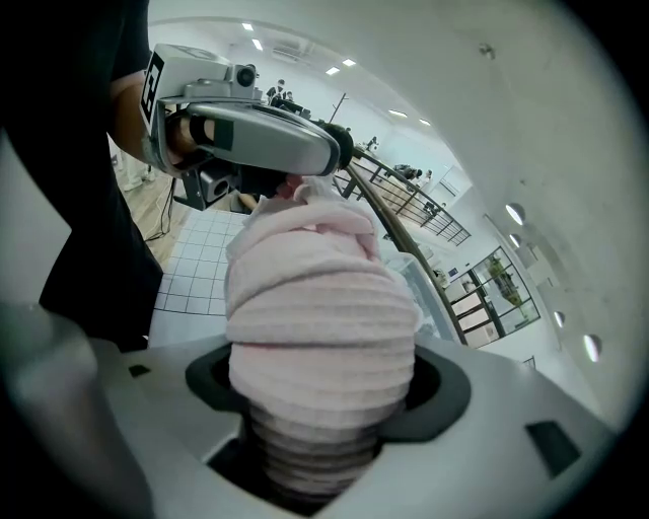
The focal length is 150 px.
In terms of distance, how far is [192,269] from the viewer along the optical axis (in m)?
0.400

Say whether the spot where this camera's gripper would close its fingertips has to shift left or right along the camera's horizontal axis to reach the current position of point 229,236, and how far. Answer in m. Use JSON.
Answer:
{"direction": "left", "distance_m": 0.366}

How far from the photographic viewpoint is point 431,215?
4055 millimetres

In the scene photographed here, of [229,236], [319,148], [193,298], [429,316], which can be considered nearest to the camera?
[319,148]

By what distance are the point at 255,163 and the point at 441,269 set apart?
8.120 metres

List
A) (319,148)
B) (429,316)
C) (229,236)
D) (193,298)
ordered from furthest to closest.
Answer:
(229,236) → (429,316) → (193,298) → (319,148)

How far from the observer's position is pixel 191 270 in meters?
0.397

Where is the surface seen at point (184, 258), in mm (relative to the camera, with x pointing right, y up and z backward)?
(-473, -13, -403)

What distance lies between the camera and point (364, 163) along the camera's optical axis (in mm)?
2837

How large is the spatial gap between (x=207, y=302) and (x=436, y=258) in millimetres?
7861

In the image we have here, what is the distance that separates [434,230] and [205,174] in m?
5.960

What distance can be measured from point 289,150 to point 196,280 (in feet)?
1.691

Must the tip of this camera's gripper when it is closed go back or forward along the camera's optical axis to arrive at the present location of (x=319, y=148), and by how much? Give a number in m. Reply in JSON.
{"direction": "back", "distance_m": 0.033}

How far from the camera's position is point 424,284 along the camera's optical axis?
0.468 meters

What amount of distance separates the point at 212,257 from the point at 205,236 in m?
0.106

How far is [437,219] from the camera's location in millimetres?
4283

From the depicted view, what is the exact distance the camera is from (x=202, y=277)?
0.405m

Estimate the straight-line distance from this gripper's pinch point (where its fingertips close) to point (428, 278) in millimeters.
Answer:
512

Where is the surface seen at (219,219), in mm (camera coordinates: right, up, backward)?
(-446, 151, -561)

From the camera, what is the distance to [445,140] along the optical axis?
6.867 feet

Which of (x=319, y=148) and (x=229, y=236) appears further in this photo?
(x=229, y=236)

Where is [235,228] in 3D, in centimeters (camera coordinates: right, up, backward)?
(-37.0, 11.0, -57.4)

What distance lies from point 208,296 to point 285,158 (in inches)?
19.00

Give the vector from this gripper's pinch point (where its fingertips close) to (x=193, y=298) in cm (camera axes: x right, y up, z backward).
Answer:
(-38.0, -7.5, -24.9)

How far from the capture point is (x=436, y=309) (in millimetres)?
426

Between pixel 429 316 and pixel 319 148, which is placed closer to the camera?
pixel 319 148
